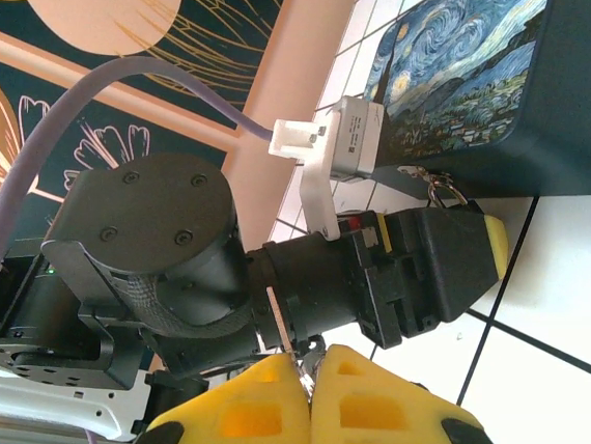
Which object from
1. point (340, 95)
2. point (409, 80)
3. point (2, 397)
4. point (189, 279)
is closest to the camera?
point (189, 279)

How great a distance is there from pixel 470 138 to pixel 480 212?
0.060 m

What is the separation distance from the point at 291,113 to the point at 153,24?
0.908ft

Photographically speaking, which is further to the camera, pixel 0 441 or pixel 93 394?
pixel 0 441

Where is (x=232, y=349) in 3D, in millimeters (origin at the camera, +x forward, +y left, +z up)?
(200, 31, -62)

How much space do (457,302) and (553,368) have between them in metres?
0.058

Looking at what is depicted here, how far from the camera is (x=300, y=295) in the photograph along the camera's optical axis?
0.204 meters

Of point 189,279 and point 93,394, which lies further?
point 93,394

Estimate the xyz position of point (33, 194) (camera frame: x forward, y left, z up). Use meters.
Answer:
(0.674, 0.432, 0.045)

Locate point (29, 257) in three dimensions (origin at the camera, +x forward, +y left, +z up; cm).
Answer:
(22.2, 14.5, -2.0)

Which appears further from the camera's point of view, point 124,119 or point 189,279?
point 124,119

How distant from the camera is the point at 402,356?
304 mm

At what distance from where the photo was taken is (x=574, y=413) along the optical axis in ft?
0.604

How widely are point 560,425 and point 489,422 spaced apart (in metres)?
0.040

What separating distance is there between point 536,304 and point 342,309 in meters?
0.107

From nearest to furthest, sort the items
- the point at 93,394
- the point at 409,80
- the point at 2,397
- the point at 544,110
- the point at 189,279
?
the point at 189,279 < the point at 544,110 < the point at 409,80 < the point at 2,397 < the point at 93,394

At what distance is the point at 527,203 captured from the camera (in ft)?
0.807

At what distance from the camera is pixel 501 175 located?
0.219 metres

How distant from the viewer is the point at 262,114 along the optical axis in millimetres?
752

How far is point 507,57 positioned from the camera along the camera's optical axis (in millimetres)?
192

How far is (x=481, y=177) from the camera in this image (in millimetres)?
232

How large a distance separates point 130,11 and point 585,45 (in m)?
0.692

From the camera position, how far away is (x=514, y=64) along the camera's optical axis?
0.612ft
